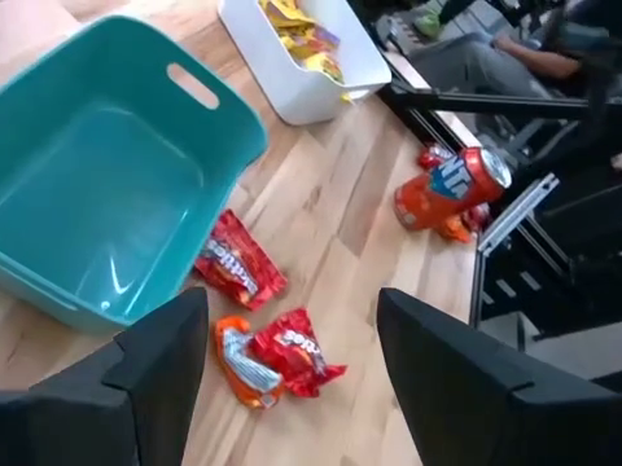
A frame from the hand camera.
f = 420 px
Operator: Which object is more distant from the gripper's fingertips, the white bin @ (303,92) or the red packet @ (284,347)?
Robot: The white bin.
Operator: Horizontal direction for moving the small teal bin @ (82,174) to the red packet @ (284,347)? (left/right)
Robot: Right.
Operator: Say the robot moves its gripper 100 millimeters forward in the direction it's pointing. Would the fingertips end up short of where they'd be level with the small teal bin @ (82,174)? Write 1 for yes and 0 for no.
Robot: 1
Operator: With the white bin @ (303,92) as the fixed target, is the small teal bin @ (82,174) moved down or up in the image?
Robot: Up.
